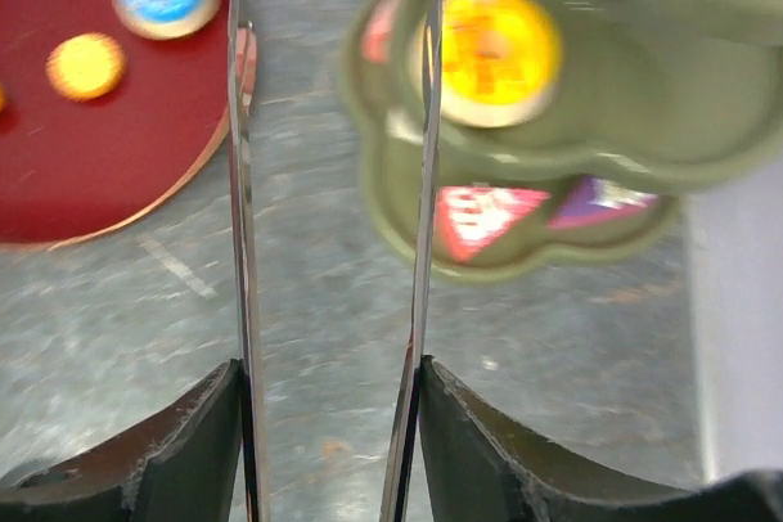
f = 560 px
Horizontal move in the image needed to bring the olive-green tiered stand near <694, 116> to the round dark-red tray near <77, 167>: left.
Judged by distance to the camera, the olive-green tiered stand near <694, 116> versus the round dark-red tray near <77, 167> is closer.
